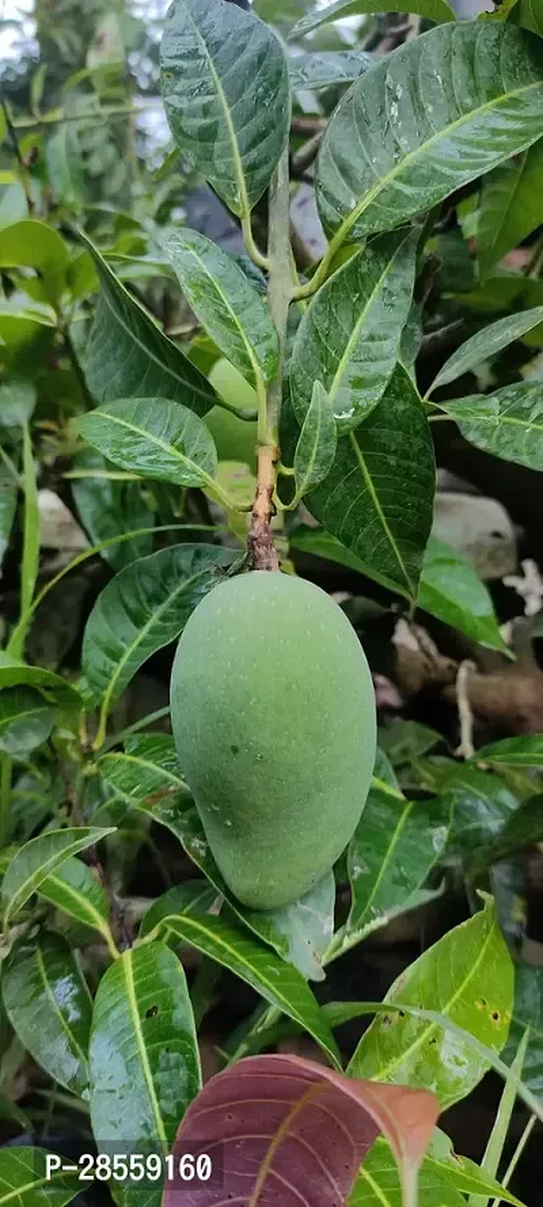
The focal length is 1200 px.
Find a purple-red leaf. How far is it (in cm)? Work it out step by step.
Position in the image: (296, 1134)
Edge pixels: (174, 1150), (437, 1115)
Size in the image = √((437 − 174)² + (1150 − 1115)²) = 265 px
Actual size ≈ 7.8 cm
Distance from the camera = focal length × actual size ÷ size in the image = 1200 × 7.8 ÷ 265 = 35.3 cm
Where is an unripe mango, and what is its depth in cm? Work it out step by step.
Position in the image: (274, 731)
Edge pixels: (261, 570), (283, 904)
Size in the image = √((283 − 261)² + (904 − 570)²) = 335 px
Actual size ≈ 10.5 cm
Distance from the camera = focal length × actual size ÷ size in the image = 1200 × 10.5 ÷ 335 = 37.6 cm
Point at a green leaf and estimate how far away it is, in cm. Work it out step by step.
Position in the image: (141, 1056)
Edge pixels: (136, 1200), (147, 945)
Size in the image = √((147 − 136)² + (1200 − 945)²) = 255 px
Actual size ≈ 8.3 cm
Distance from the camera = focal length × actual size ÷ size in the image = 1200 × 8.3 ÷ 255 = 39.1 cm
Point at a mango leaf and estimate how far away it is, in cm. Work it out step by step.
Position in the image: (383, 488)
Edge pixels: (378, 580), (399, 365)
Size in the image = √((399 − 378)² + (580 − 365)²) = 216 px
Actual size ≈ 8.1 cm
Distance from the camera = focal length × actual size ÷ size in the image = 1200 × 8.1 ÷ 216 = 45.0 cm
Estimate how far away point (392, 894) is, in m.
0.46
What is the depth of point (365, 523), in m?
0.45
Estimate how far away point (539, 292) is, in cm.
61.1
